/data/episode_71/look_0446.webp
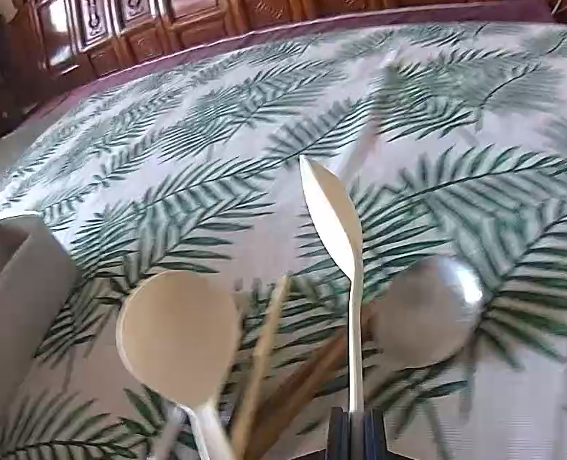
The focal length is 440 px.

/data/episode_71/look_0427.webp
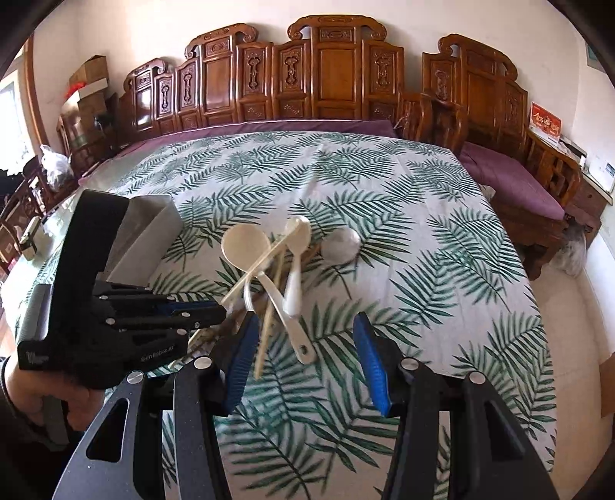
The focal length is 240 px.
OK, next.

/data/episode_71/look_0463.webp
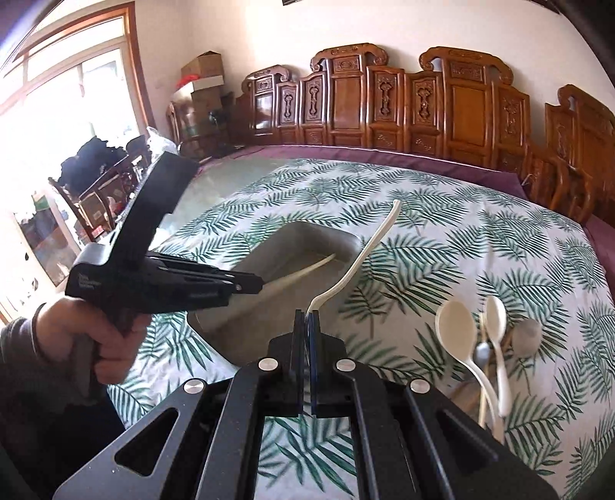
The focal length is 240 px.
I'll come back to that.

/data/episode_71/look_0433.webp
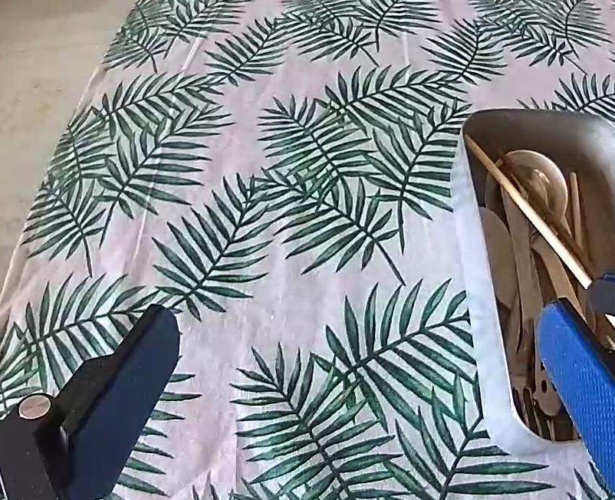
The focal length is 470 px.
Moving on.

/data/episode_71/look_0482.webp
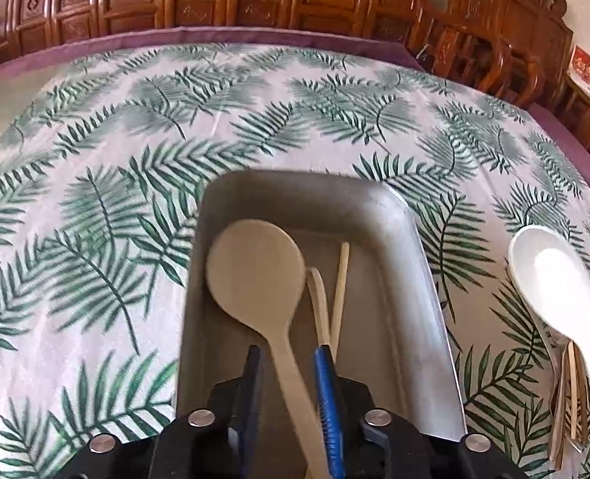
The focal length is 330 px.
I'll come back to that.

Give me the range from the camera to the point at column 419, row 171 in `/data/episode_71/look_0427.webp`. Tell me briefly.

Its depth is about 421 mm.

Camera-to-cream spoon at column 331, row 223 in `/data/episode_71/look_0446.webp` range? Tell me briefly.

Its depth is about 156 mm.

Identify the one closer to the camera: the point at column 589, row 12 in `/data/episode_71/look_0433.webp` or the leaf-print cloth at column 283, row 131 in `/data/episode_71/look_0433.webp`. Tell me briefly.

The leaf-print cloth at column 283, row 131 in `/data/episode_71/look_0433.webp` is closer.

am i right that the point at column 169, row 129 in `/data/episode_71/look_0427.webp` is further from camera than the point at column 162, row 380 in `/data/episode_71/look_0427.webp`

yep

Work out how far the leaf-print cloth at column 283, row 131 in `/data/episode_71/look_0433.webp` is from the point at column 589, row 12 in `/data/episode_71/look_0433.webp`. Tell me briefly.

The distance is about 396 mm.

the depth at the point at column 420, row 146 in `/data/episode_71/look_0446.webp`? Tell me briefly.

About 279 mm from the camera.

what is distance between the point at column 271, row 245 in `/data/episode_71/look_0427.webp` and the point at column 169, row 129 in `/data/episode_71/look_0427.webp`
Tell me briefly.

Around 1603 mm, point to point.

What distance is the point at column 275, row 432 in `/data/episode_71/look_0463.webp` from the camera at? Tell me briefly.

It's roughly 169 mm from the lens.

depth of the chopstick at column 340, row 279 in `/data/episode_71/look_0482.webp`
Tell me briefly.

Roughly 206 mm from the viewpoint.

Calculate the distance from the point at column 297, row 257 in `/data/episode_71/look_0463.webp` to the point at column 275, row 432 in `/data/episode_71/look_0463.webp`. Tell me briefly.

Somewhere around 240 mm.

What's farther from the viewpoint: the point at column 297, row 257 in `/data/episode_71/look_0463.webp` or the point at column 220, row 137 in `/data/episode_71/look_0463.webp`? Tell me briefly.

The point at column 220, row 137 in `/data/episode_71/look_0463.webp` is deeper.

